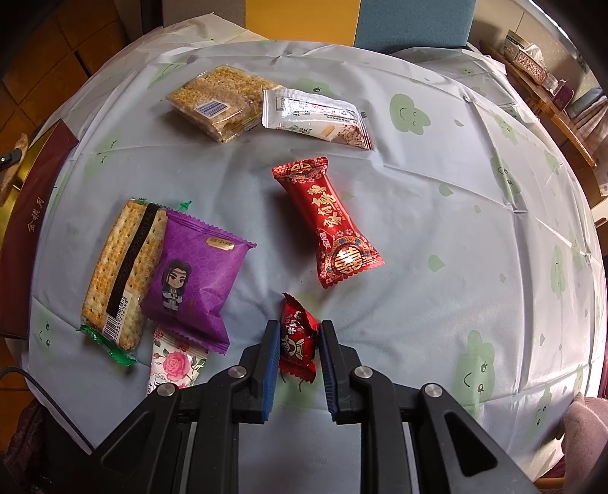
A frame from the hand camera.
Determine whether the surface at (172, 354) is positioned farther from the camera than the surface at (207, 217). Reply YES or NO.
NO
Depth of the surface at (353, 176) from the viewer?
approximately 15.2 cm
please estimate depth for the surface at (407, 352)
approximately 11.9 cm
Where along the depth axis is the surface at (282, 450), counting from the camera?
approximately 10.2 cm
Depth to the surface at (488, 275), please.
approximately 13.2 cm
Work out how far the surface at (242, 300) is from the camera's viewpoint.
approximately 12.7 cm
